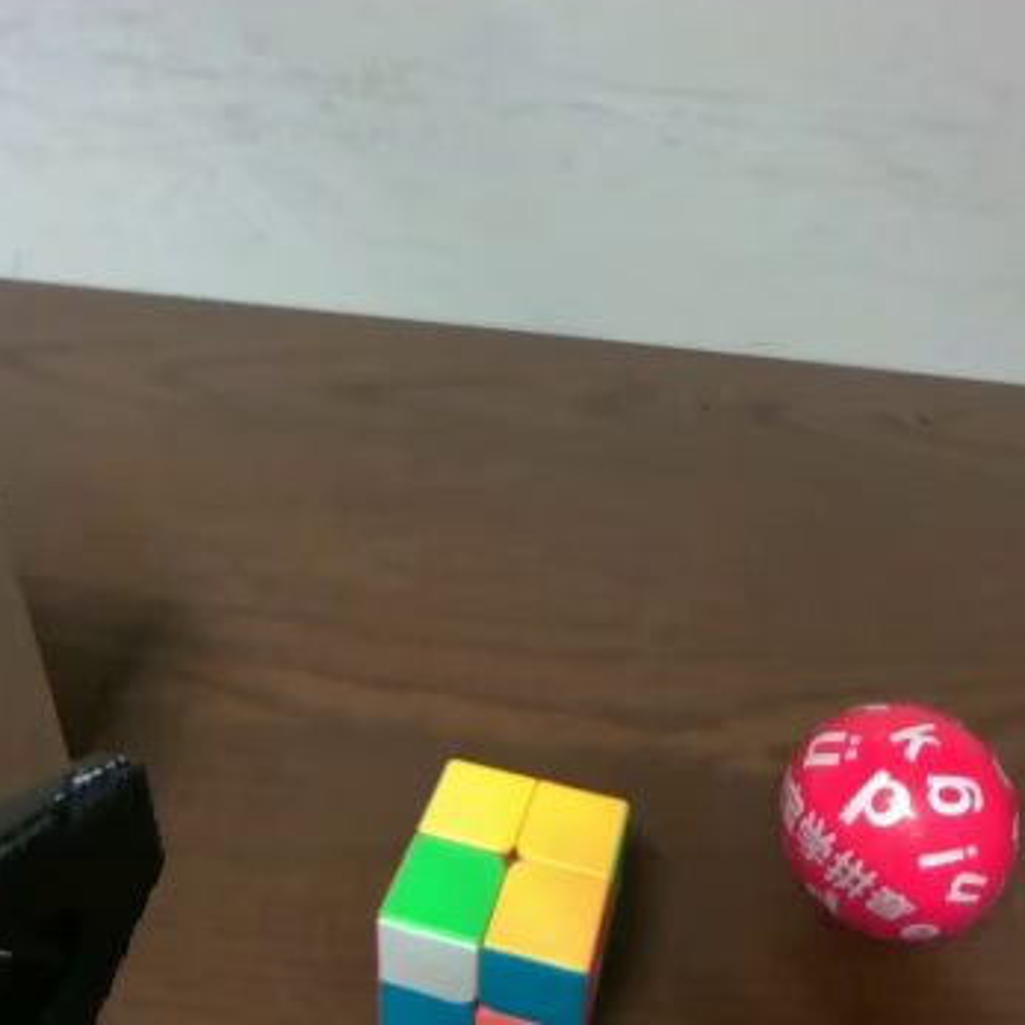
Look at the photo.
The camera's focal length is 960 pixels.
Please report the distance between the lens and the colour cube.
21.2 centimeters
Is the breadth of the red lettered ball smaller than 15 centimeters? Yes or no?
yes
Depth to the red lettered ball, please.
24.0 centimeters
